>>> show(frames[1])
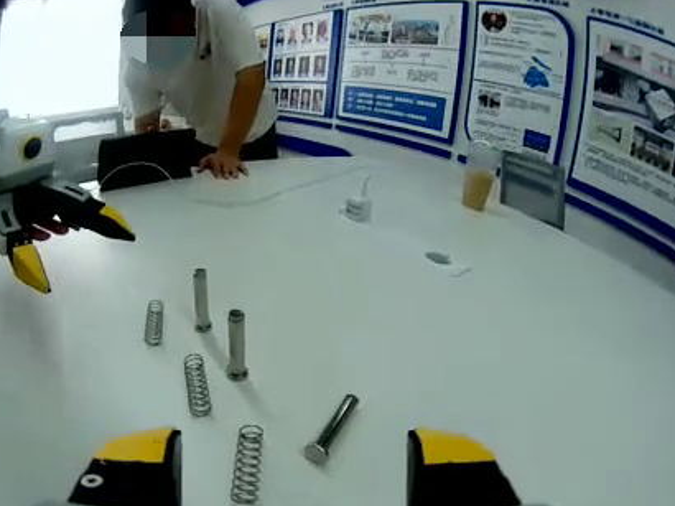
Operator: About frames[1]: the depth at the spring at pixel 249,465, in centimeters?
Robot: 17.8cm.
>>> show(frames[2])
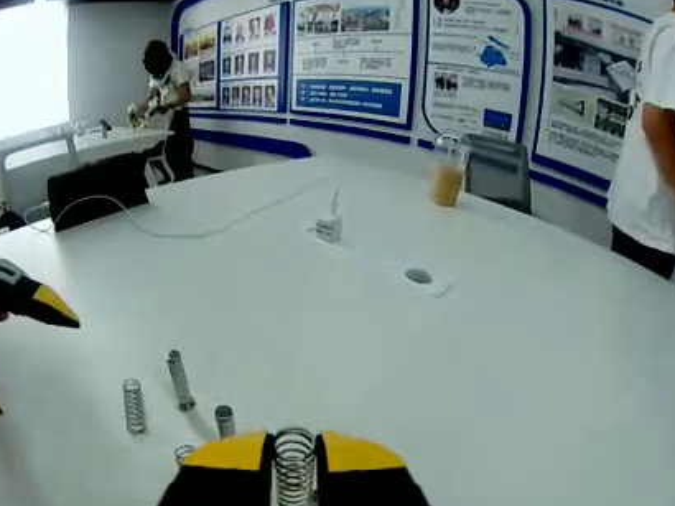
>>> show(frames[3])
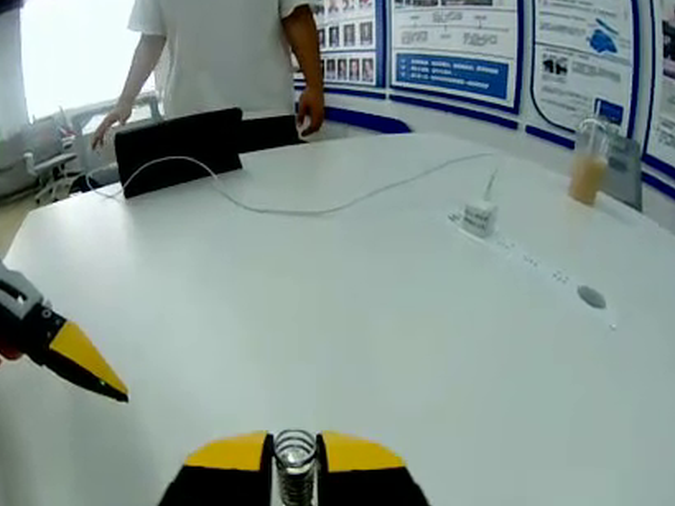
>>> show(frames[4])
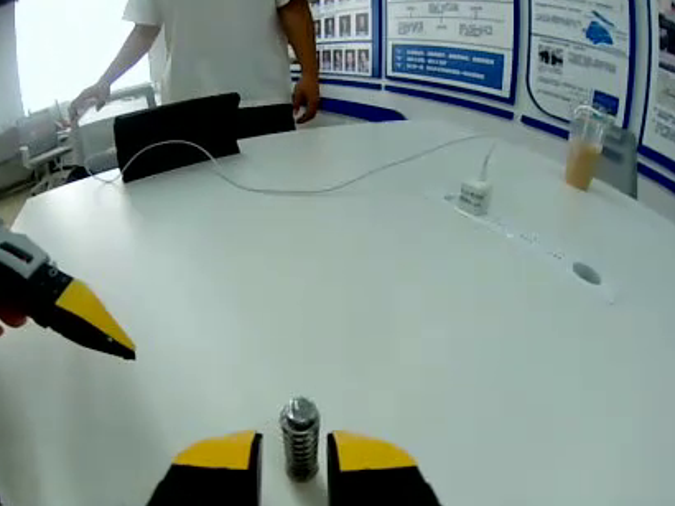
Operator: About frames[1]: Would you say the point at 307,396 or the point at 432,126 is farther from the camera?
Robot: The point at 432,126.
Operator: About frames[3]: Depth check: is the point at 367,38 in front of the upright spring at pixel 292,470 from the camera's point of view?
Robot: No.
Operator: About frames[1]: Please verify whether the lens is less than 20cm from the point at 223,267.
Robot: No.
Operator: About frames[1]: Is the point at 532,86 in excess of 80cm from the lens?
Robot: Yes.
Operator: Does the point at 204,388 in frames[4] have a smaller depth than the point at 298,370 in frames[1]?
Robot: Yes.
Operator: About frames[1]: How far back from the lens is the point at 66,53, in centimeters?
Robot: 272.8cm.
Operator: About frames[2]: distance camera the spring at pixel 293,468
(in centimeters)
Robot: 10.7cm.
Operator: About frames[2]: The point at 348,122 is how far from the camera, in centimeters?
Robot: 261.1cm.
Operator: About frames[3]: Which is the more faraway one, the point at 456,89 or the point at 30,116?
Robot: The point at 30,116.
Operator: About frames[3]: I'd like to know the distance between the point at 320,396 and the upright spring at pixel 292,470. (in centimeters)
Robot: 10.0cm.
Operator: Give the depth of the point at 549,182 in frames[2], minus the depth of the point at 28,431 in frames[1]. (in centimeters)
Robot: 164.0cm.
